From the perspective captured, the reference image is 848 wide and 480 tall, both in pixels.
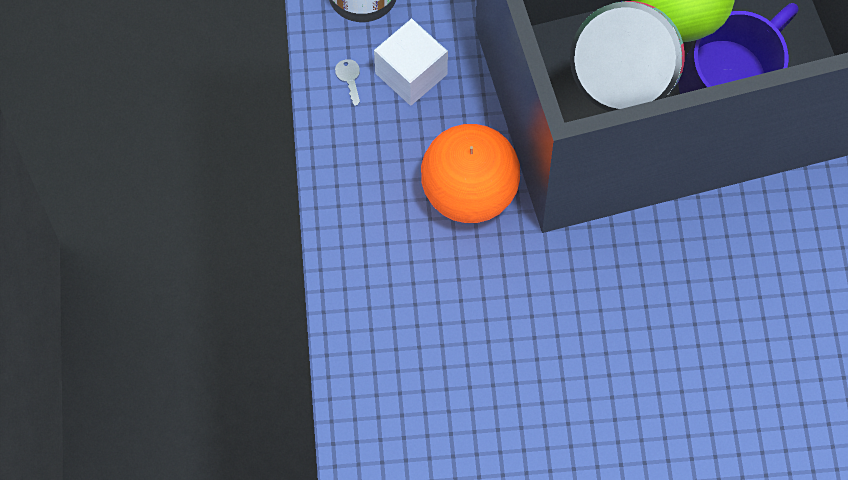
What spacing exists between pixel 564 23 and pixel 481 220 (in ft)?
0.70

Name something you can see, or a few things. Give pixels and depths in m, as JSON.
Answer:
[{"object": "can", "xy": [626, 55], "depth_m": 1.477}, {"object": "key", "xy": [349, 77], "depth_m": 1.657}]

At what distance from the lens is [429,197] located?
1.57 meters

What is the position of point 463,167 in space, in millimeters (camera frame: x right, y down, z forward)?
(31, -57, 1546)

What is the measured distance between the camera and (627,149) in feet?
4.91

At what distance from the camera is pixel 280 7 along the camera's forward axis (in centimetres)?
252.5

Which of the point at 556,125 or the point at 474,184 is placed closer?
the point at 556,125

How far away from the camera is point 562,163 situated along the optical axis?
1.49 metres

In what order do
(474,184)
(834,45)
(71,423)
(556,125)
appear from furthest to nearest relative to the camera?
(71,423) > (834,45) > (474,184) > (556,125)

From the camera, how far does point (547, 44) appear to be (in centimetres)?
166.9

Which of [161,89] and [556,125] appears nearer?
[556,125]

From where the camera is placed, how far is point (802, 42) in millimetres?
1669

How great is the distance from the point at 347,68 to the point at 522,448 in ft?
1.20

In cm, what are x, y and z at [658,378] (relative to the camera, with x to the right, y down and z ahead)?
(18.7, 11.0, 155.1)

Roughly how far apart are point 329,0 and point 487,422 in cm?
40.5

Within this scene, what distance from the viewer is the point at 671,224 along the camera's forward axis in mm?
1605

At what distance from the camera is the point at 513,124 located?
1.61 m

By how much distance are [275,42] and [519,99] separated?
1003 mm
